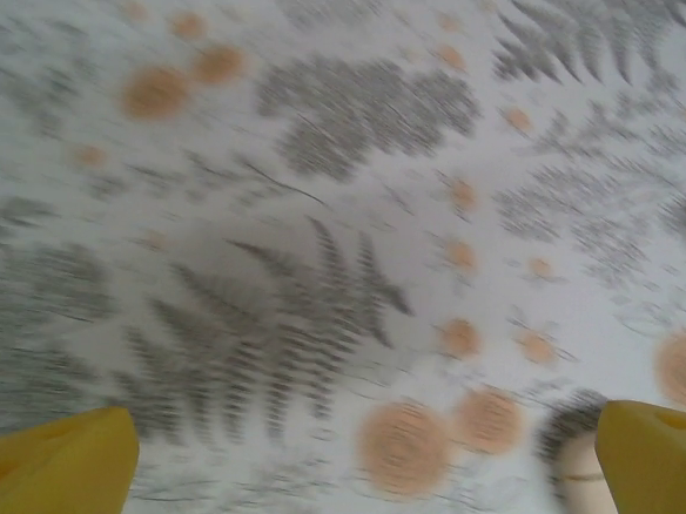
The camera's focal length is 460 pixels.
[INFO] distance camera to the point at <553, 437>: 20cm
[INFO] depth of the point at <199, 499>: 20cm
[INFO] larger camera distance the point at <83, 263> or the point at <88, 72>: the point at <88, 72>
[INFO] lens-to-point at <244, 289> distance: 23cm
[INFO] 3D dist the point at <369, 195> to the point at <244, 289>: 8cm
